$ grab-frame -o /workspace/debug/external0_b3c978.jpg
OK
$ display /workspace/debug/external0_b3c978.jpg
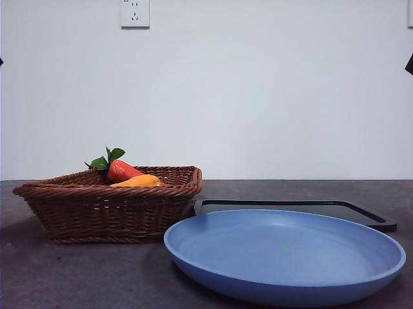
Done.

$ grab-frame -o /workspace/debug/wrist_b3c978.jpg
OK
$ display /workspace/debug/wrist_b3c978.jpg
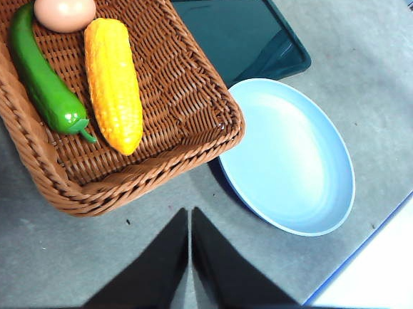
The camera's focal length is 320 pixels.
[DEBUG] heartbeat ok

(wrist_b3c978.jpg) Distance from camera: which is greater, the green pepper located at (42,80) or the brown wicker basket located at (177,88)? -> The brown wicker basket is the farther one.
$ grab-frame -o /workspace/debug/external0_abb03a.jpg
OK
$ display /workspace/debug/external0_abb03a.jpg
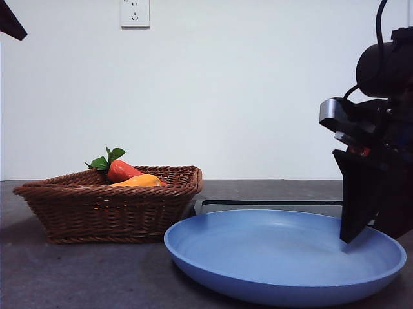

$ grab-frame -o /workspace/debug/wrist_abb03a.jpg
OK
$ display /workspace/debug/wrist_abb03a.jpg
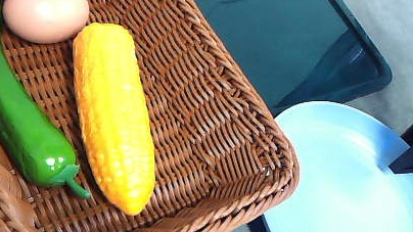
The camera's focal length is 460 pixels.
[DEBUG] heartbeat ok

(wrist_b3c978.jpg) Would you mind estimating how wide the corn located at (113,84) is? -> Probably around 4.3 cm.
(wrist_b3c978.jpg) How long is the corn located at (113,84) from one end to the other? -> It measures roughly 13.4 cm.
